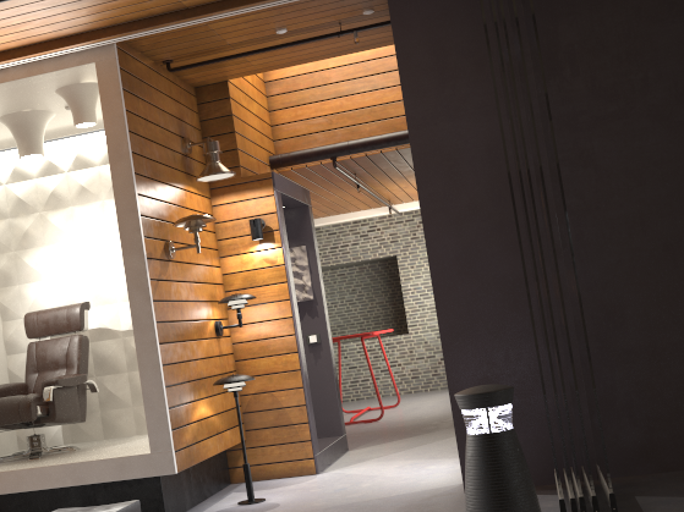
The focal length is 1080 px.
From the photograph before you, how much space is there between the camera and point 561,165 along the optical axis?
6.34m

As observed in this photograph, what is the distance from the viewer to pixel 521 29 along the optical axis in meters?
6.41

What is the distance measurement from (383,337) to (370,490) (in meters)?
9.00

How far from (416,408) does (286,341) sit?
5.12 meters

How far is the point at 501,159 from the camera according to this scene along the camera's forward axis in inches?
252

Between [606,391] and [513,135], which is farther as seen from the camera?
[606,391]

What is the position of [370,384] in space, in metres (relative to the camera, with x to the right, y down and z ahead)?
(0.41, 1.88, 15.93)

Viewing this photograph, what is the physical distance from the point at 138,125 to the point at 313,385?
11.1 feet

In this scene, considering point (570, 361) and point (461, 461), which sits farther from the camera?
point (461, 461)

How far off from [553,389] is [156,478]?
276 cm

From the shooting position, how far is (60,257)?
27.6 feet

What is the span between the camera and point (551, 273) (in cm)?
608

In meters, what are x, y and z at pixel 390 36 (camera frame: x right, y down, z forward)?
(0.34, -1.57, 7.85)

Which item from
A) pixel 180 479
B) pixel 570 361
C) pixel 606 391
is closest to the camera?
pixel 570 361

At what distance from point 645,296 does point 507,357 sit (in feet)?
2.71

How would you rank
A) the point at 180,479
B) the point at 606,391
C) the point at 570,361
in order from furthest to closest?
the point at 180,479 → the point at 606,391 → the point at 570,361

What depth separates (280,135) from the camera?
31.8 ft

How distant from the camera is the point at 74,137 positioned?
8.47 metres

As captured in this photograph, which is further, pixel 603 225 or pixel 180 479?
pixel 180 479

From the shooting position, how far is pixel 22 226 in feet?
27.8

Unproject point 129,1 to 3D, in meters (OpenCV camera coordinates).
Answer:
(-1.21, -1.45, 6.12)

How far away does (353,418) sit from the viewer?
39.7 feet

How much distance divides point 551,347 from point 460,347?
505 millimetres
